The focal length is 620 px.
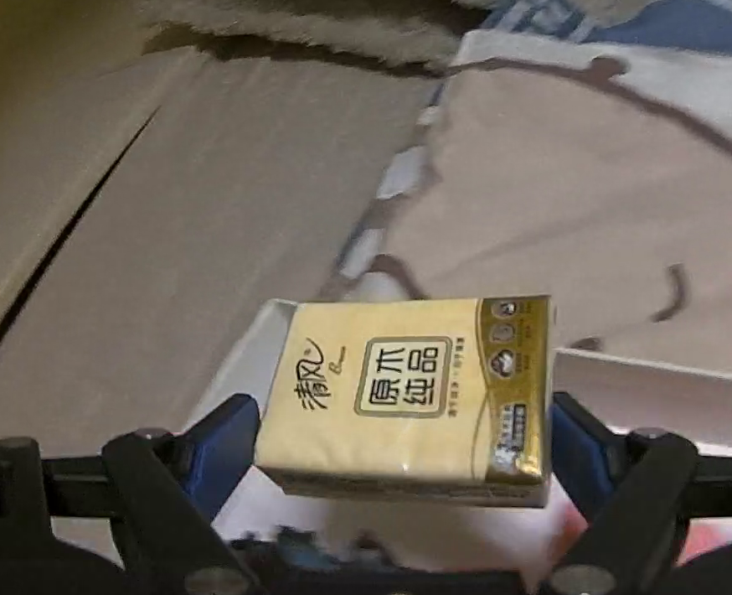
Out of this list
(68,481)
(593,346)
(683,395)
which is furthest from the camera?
(593,346)

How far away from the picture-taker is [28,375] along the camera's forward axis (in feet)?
1.447

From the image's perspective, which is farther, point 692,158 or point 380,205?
point 380,205

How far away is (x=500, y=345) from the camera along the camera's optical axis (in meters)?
0.122

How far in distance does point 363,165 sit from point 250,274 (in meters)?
0.115

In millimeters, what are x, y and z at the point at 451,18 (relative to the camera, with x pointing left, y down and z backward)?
(-69, -229, -476)

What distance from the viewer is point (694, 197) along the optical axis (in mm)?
304

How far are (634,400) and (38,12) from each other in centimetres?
82.5

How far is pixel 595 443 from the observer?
0.104 m

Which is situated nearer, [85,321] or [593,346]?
[593,346]

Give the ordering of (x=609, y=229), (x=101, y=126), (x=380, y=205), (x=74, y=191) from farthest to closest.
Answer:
(x=101, y=126), (x=74, y=191), (x=380, y=205), (x=609, y=229)

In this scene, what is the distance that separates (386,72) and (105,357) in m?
0.328

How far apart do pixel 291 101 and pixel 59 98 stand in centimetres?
39.9

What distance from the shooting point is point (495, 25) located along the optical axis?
1.408ft

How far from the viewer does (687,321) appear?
0.271m

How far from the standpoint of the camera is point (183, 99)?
0.602 m

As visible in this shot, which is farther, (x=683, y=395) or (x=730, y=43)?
(x=730, y=43)

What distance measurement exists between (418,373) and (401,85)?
421 millimetres

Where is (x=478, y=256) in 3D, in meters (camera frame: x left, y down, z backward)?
(-0.059, -0.021, -0.326)

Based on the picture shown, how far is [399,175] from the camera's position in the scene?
0.400 m

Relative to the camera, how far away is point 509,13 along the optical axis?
426mm

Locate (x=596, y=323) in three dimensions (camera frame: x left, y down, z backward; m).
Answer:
(-0.112, 0.014, -0.290)

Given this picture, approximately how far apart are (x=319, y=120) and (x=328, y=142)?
36 mm
